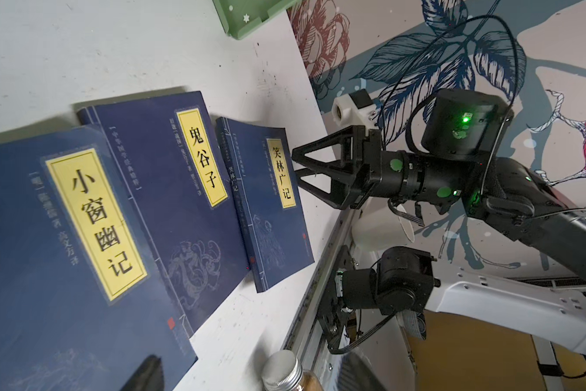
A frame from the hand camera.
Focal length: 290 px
Q1. Because of the navy book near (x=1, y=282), which side of the frame is the risky lane, right or left?
A1. Left

Q2. From the camera's view, if a tape measure were pulled out from the navy book to reach the gripper, which way would it extend, left or right?
A2. Right

